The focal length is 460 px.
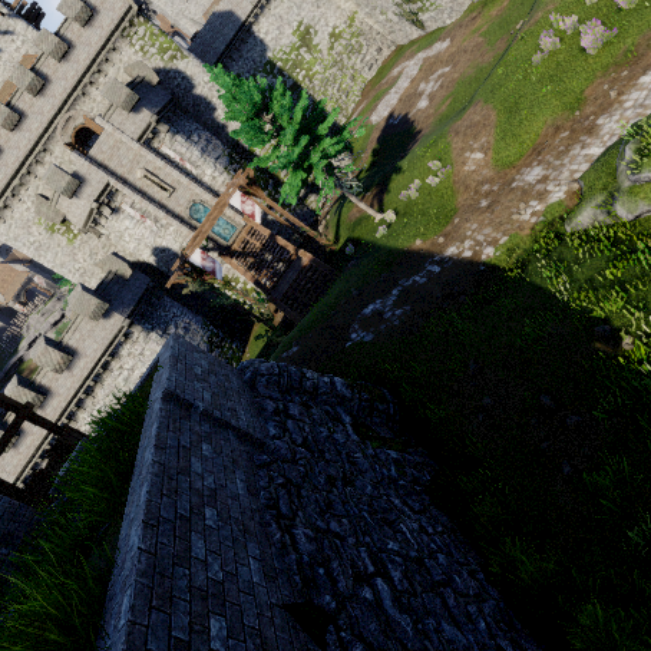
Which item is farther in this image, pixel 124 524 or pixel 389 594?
pixel 389 594

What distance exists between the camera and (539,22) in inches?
784

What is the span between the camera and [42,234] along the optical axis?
33.2m

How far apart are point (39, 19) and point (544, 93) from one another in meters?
49.9

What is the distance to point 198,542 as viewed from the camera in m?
5.03

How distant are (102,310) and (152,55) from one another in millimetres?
19602

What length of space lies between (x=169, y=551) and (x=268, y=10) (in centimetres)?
4811

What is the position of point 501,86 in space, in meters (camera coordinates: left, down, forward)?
(-7.98, -10.95, 20.24)

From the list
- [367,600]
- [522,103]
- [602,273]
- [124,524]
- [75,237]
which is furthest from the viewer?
[75,237]

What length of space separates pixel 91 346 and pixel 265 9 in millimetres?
34405

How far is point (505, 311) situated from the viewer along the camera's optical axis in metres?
12.5

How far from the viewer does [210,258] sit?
949 inches

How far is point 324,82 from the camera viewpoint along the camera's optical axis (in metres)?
43.0

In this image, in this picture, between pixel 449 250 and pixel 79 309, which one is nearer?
pixel 449 250

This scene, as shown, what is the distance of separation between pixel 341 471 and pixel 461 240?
1128 centimetres

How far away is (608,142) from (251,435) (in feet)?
45.8

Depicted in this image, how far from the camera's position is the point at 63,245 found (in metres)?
33.8

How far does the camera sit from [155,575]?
14.0ft

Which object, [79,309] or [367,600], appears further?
[79,309]

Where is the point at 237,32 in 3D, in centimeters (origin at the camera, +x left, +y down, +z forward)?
(823, -2727, 3971)

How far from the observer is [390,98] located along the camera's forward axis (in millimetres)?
35781

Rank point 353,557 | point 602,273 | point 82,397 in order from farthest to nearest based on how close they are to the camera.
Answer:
1. point 82,397
2. point 602,273
3. point 353,557

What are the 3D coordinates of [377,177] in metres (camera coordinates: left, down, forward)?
(-3.27, -9.51, 28.43)
